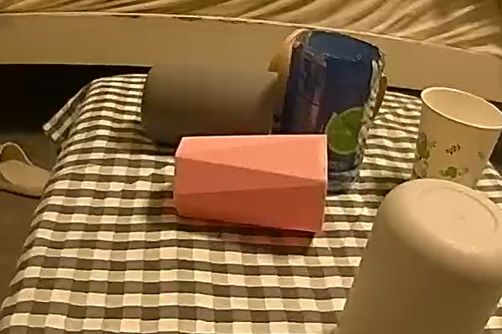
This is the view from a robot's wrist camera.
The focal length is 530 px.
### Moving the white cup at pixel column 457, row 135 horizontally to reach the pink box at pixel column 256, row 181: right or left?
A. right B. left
B. left

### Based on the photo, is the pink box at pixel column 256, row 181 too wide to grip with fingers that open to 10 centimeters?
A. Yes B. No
B. No

